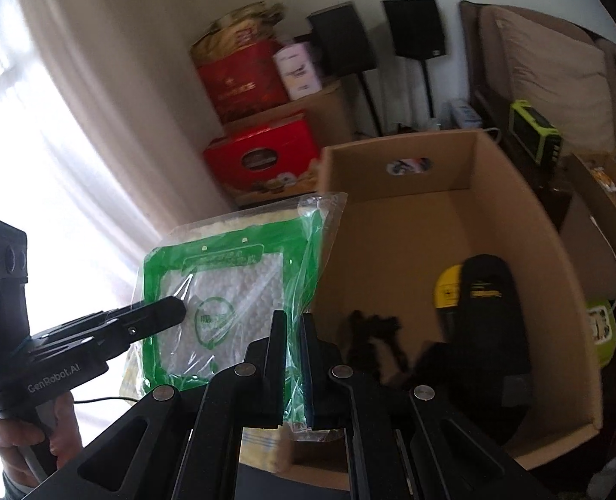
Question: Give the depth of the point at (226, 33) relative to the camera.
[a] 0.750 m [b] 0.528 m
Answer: [b]

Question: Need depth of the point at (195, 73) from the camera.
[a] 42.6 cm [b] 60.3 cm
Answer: [b]

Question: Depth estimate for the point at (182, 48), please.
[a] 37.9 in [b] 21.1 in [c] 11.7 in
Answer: [b]

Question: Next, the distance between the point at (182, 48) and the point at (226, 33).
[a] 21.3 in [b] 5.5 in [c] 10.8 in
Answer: [b]

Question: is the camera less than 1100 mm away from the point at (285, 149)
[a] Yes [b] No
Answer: [a]

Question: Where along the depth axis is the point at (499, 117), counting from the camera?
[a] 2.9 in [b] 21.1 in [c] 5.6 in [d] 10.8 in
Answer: [b]

